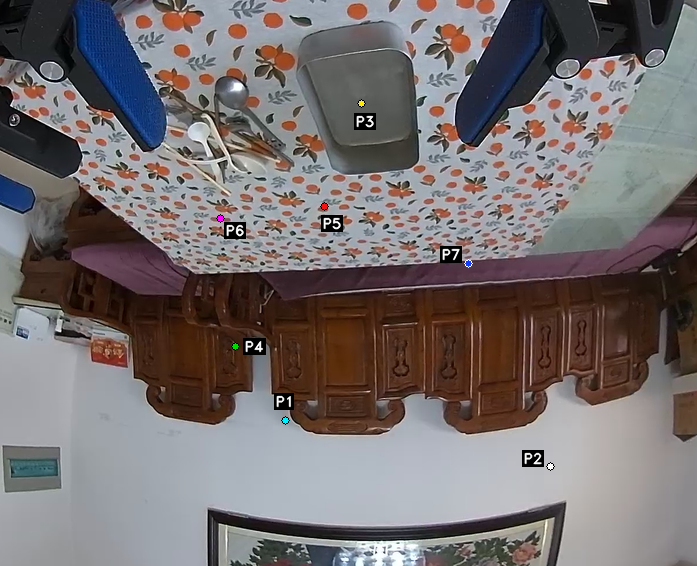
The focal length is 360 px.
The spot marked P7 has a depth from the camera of one hundred thirty centimetres.
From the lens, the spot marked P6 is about seventy-two centimetres away.
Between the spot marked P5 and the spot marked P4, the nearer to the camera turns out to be the spot marked P5.
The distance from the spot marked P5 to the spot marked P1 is one hundred twenty-seven centimetres.
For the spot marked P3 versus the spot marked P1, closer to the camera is the spot marked P3.
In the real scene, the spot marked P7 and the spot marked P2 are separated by one hundred sixteen centimetres, point to point.
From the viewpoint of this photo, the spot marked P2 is one hundred forty-two centimetres away.
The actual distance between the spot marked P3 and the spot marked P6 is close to forty-three centimetres.
